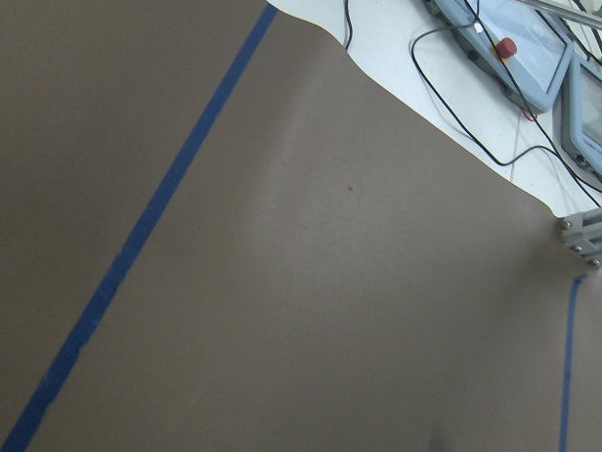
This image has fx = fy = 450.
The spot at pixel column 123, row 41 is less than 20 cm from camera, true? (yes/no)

no

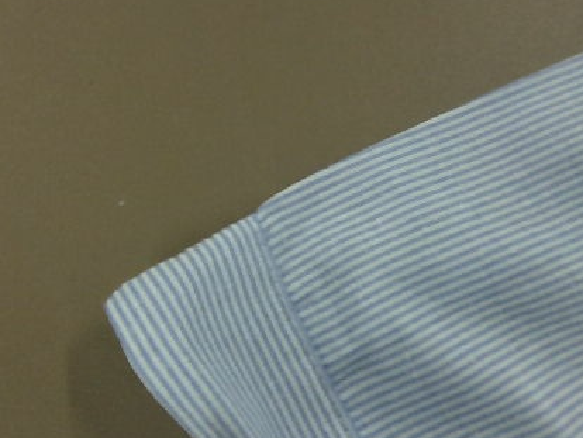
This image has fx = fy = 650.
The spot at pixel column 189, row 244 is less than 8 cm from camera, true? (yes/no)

no

